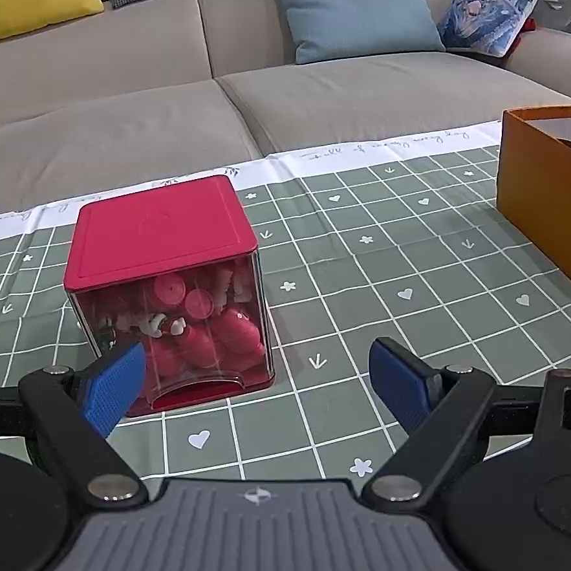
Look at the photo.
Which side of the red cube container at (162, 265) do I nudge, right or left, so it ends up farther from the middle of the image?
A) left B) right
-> B
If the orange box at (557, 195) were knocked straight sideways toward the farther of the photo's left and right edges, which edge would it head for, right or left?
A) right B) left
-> B
